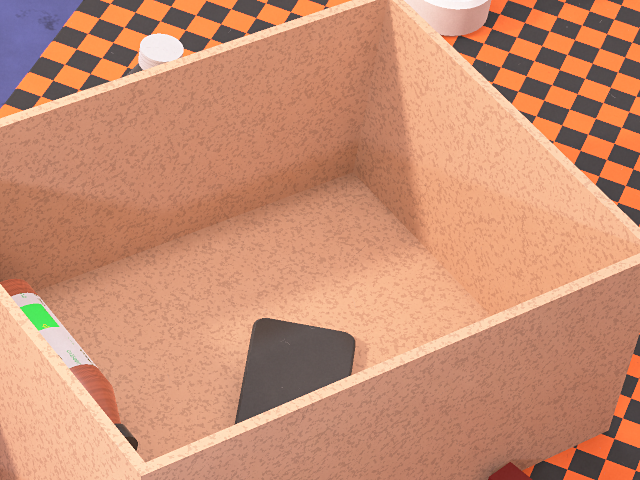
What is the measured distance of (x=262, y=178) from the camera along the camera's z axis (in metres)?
1.906

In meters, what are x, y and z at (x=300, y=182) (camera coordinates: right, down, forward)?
(-0.014, -0.042, 1.937)

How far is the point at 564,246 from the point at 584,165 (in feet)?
0.824

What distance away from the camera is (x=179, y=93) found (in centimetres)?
178.6

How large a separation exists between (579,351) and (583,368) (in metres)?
0.022

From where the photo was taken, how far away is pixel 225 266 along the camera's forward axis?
73.89 inches

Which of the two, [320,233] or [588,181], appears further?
[320,233]

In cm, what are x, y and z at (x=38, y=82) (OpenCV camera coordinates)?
(-21.2, -11.9, 199.9)

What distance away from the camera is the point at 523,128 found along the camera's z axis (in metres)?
1.773

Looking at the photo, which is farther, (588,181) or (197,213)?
(197,213)

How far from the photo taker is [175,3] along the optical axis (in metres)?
2.091

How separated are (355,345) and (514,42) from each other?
1.282 feet

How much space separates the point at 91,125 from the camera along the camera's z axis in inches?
69.00

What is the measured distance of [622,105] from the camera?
207.8cm

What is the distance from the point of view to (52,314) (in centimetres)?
175.9

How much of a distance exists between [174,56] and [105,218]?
0.121m

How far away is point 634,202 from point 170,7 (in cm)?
39.7

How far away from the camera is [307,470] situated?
160.9 centimetres

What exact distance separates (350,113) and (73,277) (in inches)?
9.36

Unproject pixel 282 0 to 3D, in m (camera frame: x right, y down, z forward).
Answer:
(-0.030, -0.191, 2.113)

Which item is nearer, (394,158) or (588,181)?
(588,181)
